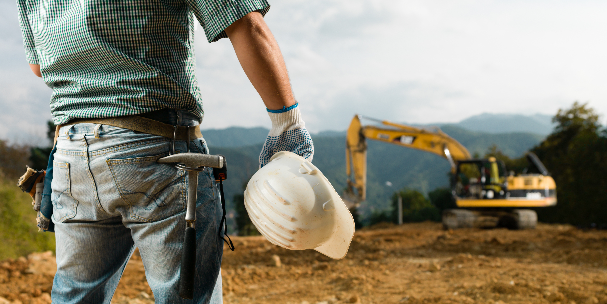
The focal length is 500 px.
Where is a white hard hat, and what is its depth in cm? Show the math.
Location: (298, 206)
Edge pixels: (257, 171), (346, 248)
Apparent size = √((346 - 257)² + (248 - 171)²) = 118 px
Actual size ≈ 28.1 cm
Distance = focal length × actual size / apparent size = 500 × 28.1 / 118 = 119.1 cm
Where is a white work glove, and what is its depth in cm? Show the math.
Location: (287, 135)
Edge pixels: (260, 167), (297, 104)
Apparent size = √((297 - 260)² + (167 - 104)²) = 73 px
Actual size ≈ 18.3 cm
Distance = focal length × actual size / apparent size = 500 × 18.3 / 73 = 125.3 cm
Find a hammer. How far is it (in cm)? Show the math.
Location: (190, 211)
Edge pixels: (186, 298), (194, 153)
Apparent size = √((194 - 186)² + (298 - 153)²) = 145 px
Actual size ≈ 30.7 cm
Distance = focal length × actual size / apparent size = 500 × 30.7 / 145 = 105.9 cm
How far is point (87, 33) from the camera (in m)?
1.069
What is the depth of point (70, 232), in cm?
115.7
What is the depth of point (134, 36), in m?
1.072
